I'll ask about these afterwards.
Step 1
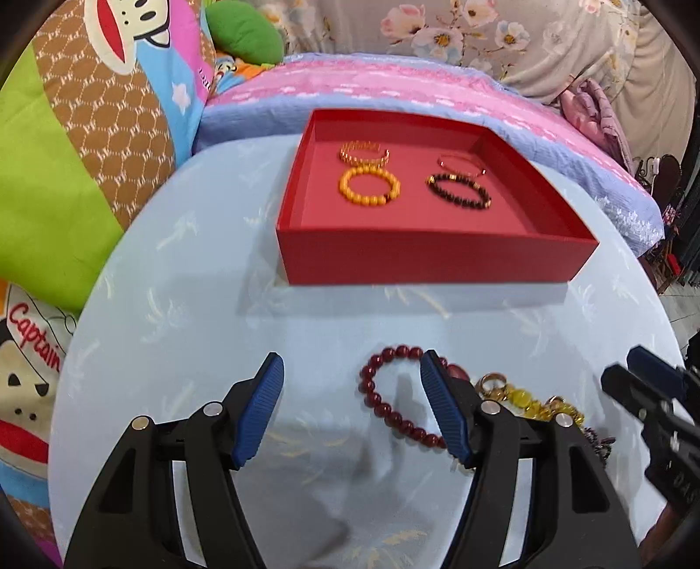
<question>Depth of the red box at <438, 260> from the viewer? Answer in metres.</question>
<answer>Roughly 0.157 metres from the viewpoint.</answer>
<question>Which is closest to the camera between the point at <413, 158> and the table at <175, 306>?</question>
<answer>The table at <175, 306>, I think.</answer>
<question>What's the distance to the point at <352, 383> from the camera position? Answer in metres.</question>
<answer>Its depth is about 0.137 metres.</answer>
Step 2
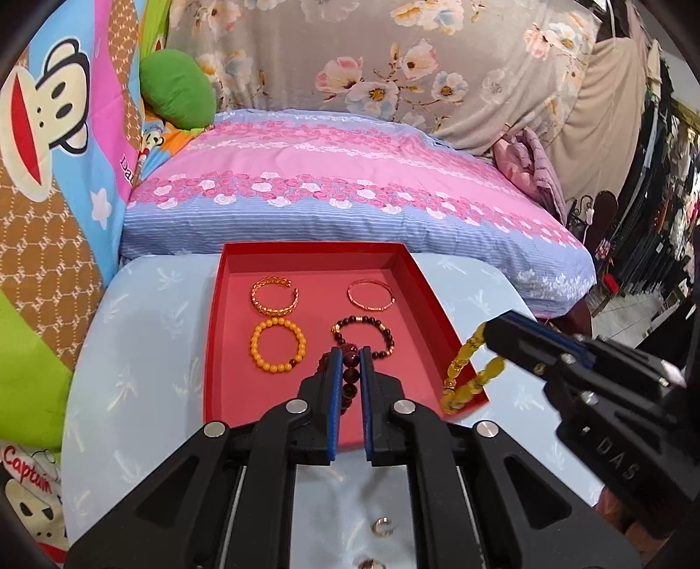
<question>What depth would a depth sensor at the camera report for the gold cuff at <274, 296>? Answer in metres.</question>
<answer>I'd say 0.319 metres.</answer>
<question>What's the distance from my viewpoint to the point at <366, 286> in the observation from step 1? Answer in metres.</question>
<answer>Estimated at 0.176 metres.</answer>
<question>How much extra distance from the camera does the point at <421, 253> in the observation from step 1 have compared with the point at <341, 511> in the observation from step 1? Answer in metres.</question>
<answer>My estimate is 0.057 metres.</answer>
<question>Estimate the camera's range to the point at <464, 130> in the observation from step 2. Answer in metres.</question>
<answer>Around 1.004 metres.</answer>
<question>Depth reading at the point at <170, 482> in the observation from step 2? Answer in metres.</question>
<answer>The point at <170, 482> in the observation from step 2 sits about 0.043 metres away.</answer>
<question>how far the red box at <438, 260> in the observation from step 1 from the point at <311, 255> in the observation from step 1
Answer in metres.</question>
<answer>approx 0.075 metres</answer>
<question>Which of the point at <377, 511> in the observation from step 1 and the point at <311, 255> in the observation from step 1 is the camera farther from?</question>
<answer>The point at <311, 255> in the observation from step 1 is farther.</answer>
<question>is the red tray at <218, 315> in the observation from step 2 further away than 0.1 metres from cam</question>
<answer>Yes.</answer>
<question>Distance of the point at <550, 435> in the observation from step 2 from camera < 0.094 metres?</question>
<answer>No.</answer>
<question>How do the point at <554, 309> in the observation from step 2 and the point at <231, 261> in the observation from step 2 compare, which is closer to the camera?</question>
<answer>Looks like the point at <231, 261> in the observation from step 2.</answer>
